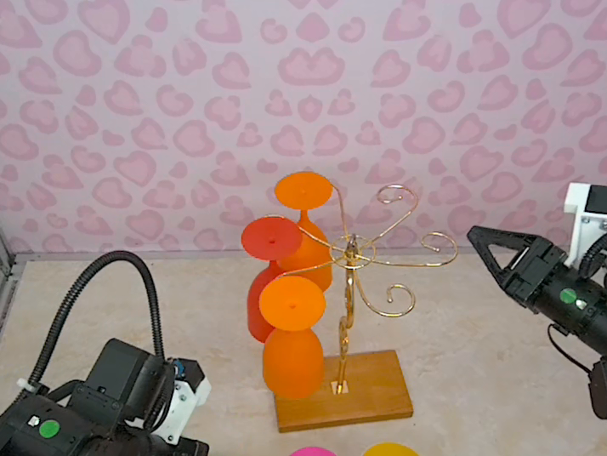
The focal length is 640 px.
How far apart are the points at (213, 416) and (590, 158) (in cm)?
78.6
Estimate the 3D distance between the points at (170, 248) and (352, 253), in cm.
56.3
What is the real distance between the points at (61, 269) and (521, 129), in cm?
86.5
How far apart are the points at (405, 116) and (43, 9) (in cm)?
57.3
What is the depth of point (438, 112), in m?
1.042
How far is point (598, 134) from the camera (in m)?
1.072
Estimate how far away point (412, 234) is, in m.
1.248
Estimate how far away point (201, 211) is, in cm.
118.3
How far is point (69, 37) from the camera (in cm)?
93.9
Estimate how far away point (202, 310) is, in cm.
115.5
